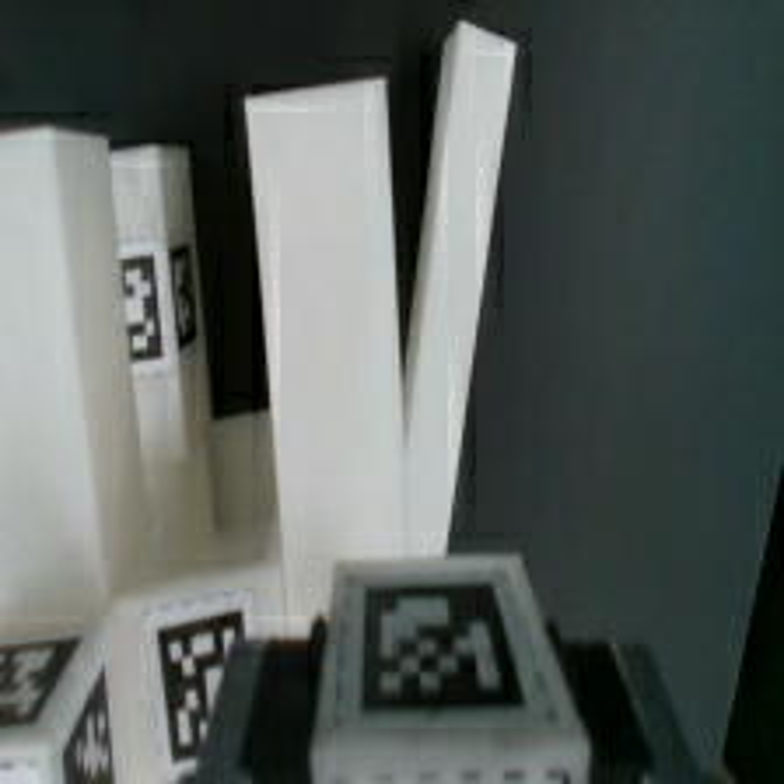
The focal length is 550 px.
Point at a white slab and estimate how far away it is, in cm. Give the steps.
Position in the image: (477, 68)
Endpoints: (419, 286), (482, 294)
Span in the image = √((482 - 419)² + (294 - 286)²) = 64 px
Real span ≈ 2.2 cm
Distance from the camera = focal length · real span / span in the image = 550 · 2.2 / 64 = 18.9 cm
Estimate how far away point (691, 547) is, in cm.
25.4
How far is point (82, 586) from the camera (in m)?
0.122
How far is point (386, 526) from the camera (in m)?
0.127
